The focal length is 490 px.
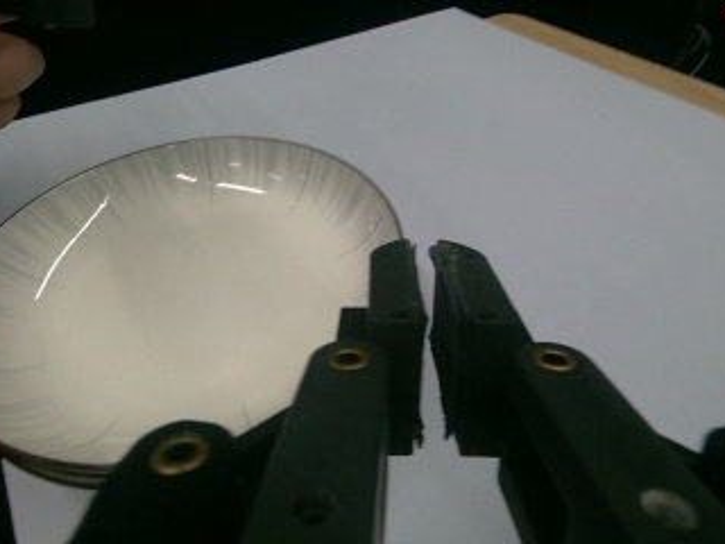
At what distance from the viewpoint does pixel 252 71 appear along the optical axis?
0.44 m

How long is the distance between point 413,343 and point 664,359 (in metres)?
0.19

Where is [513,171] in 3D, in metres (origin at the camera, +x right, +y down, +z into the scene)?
(0.101, -0.068, 0.326)

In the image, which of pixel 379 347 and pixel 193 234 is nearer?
pixel 379 347

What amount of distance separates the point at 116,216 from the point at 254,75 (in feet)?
0.73

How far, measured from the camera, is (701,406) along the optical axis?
199 mm

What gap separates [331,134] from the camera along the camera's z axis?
36.4cm

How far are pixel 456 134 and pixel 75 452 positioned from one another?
29.9 cm

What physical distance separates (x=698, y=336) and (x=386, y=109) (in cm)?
26.7

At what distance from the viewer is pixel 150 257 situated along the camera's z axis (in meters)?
0.26

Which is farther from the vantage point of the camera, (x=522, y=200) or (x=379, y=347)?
(x=522, y=200)

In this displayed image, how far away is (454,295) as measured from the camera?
82mm

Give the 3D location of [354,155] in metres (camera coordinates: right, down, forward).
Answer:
(-0.005, -0.081, 0.344)

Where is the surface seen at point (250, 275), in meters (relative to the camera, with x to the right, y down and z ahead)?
(-0.057, 0.002, 0.256)

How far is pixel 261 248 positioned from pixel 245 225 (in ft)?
0.07

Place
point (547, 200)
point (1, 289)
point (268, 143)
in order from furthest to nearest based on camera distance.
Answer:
point (547, 200) → point (268, 143) → point (1, 289)

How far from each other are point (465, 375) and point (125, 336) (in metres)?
0.20

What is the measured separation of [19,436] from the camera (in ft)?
0.59

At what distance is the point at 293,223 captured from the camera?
0.27 meters

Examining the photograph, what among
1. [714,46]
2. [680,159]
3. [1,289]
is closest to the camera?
[1,289]

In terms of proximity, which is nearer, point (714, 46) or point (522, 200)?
point (522, 200)

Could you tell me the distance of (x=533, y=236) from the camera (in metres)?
0.28

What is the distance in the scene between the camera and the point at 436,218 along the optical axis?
0.959ft
